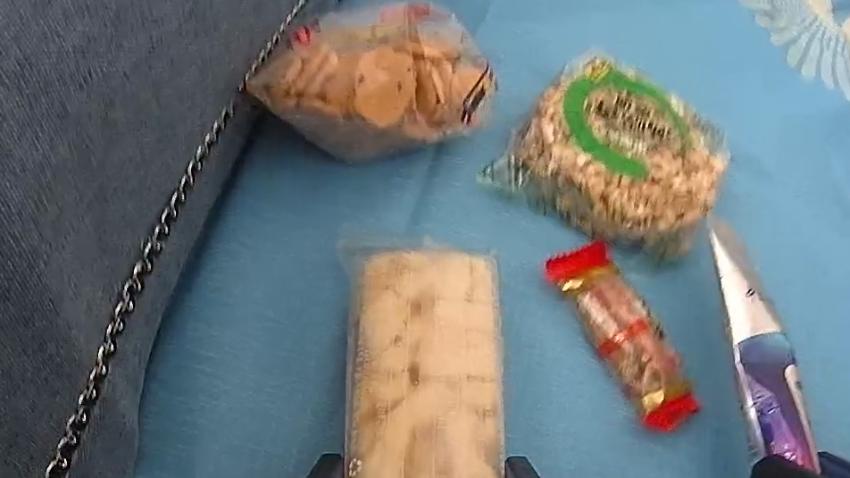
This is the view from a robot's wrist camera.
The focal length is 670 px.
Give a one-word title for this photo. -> Snacks
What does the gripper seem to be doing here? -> It seems to be picking up or putting down a long, pale wrapped item among other packets.
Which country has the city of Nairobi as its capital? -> Nairobi is the capital of Kenya.
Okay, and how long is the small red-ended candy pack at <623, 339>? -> 7.2 cm
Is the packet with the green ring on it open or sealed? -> It looks sealed.
